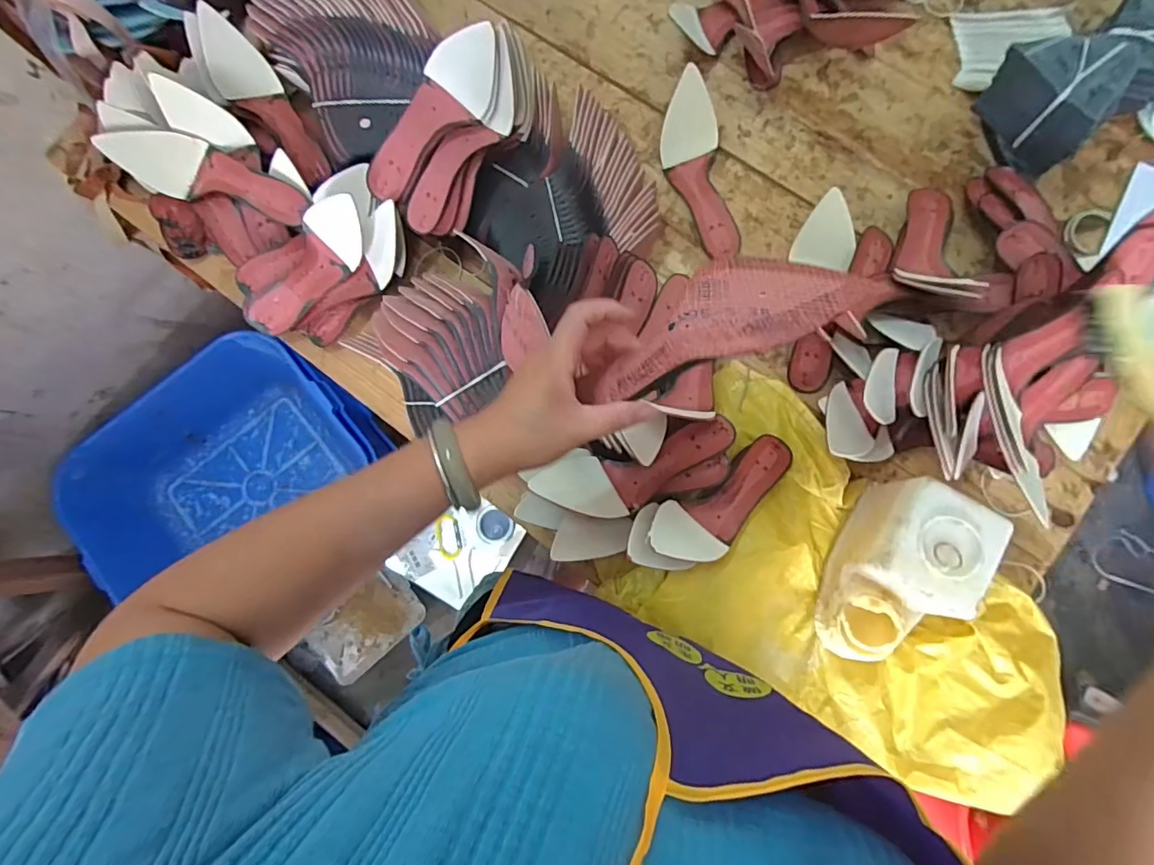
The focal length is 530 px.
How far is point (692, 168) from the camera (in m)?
0.699
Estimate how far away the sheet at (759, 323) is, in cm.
35.1
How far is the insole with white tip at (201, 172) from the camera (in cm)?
69.7
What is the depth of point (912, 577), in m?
0.528
